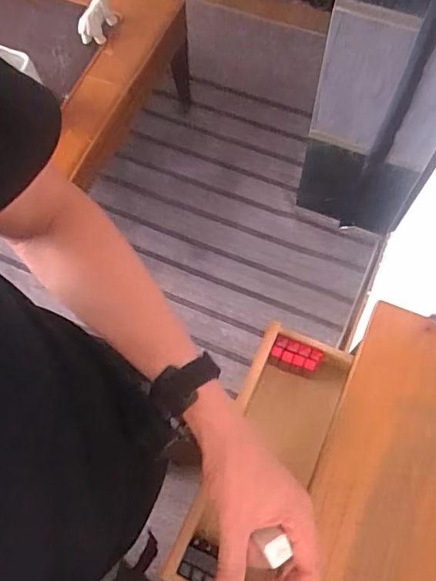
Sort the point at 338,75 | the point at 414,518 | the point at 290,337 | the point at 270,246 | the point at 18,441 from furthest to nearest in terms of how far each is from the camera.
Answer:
1. the point at 270,246
2. the point at 338,75
3. the point at 290,337
4. the point at 414,518
5. the point at 18,441

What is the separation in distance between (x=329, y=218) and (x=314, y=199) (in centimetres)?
8.4

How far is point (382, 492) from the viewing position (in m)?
0.61

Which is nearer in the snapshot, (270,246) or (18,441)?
(18,441)

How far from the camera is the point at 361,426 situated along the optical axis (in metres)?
0.64

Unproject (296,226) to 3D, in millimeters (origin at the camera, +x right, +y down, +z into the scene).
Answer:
(272, -224, 1719)

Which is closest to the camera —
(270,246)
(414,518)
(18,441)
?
(18,441)

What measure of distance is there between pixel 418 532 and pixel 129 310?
450 millimetres

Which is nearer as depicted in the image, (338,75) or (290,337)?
(290,337)

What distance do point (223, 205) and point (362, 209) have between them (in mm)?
485

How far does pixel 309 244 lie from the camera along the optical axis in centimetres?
169.5

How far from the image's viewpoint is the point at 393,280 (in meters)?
1.61

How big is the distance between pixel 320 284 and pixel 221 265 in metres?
0.34

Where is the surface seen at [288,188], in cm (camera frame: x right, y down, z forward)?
(25.3, -36.5, 177.2)

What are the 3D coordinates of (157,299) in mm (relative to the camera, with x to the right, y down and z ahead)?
(-52, 8, 422)

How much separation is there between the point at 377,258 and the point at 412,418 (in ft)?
3.54

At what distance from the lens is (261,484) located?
1.230ft

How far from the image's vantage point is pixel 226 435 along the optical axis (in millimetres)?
384

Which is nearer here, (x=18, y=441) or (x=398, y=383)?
(x=18, y=441)

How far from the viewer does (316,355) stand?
35.98 inches

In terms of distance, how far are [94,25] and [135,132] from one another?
1.555 ft

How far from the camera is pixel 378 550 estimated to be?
58.7 cm

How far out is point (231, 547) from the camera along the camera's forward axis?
36.2 centimetres
